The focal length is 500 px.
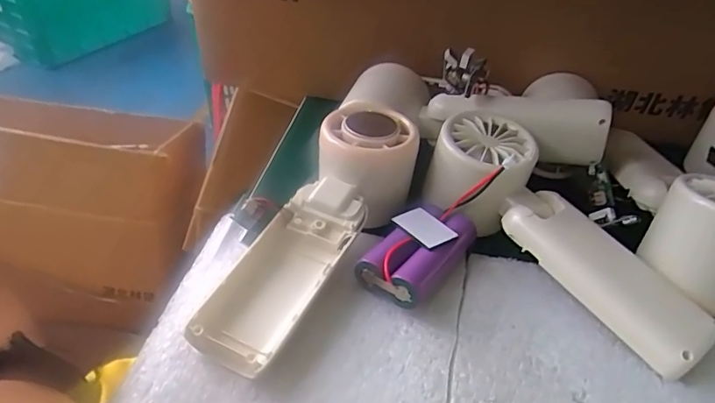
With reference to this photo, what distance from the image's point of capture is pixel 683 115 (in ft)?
1.158

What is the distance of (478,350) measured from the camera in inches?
8.90

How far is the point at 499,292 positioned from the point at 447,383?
2.45 inches

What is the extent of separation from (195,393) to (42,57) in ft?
6.792

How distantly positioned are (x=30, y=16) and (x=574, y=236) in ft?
6.907

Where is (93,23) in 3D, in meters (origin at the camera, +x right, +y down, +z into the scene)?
(-1.034, -0.698, 1.947)

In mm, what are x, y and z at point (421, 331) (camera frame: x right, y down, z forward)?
(30, 61, 232)

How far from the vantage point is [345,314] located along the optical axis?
0.786 ft

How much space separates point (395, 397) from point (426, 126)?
0.176 meters

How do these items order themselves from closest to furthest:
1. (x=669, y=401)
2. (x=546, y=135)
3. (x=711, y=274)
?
(x=669, y=401), (x=711, y=274), (x=546, y=135)

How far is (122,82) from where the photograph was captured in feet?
6.409

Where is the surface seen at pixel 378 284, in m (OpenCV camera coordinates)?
(0.010, 0.039, 0.236)

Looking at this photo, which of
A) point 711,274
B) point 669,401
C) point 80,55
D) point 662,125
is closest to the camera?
point 669,401

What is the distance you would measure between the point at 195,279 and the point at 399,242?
0.107m

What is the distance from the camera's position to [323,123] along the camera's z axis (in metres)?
0.284

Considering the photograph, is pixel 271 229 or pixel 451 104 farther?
pixel 451 104

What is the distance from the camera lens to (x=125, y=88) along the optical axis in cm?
195.9

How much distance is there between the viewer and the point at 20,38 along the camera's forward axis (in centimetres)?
181.6

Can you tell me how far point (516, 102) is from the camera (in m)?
0.292

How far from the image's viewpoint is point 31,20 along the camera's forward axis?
1.789 meters

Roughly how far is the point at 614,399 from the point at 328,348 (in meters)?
0.124

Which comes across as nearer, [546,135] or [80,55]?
[546,135]

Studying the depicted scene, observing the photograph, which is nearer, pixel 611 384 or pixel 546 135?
pixel 611 384
